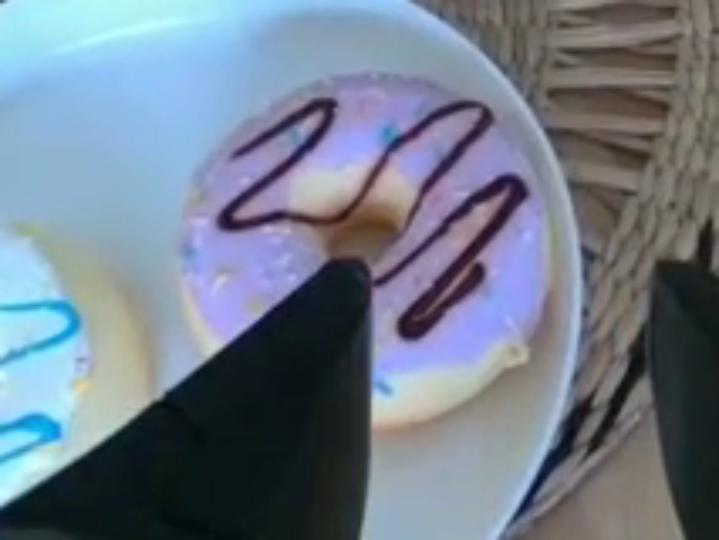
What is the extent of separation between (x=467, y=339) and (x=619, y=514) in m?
0.053

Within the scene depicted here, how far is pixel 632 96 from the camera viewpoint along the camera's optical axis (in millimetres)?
286

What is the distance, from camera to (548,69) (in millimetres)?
294

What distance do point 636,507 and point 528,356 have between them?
0.135 ft

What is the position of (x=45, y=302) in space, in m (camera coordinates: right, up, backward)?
(-0.065, -0.006, -0.235)

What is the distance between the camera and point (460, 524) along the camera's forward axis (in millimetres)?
217

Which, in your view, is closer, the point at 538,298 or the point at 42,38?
the point at 538,298

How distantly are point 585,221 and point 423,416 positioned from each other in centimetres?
7.1

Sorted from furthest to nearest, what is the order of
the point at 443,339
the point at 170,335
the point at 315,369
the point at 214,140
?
the point at 214,140
the point at 170,335
the point at 443,339
the point at 315,369

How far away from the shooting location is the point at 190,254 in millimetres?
238

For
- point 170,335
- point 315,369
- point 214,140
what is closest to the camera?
point 315,369

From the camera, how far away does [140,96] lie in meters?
0.299

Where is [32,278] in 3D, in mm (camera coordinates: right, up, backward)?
(-69, -1, -238)

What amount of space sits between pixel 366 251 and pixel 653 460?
3.02 inches

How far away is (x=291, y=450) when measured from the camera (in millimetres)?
72

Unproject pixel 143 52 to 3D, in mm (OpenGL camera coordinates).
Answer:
(-59, 60, -303)

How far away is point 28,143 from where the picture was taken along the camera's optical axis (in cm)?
29.7

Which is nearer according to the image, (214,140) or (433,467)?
(433,467)

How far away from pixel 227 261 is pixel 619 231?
0.315 ft

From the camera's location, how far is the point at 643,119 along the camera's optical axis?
0.281 metres

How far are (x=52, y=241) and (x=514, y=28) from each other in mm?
138

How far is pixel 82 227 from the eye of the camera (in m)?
0.282

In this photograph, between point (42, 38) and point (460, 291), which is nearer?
point (460, 291)
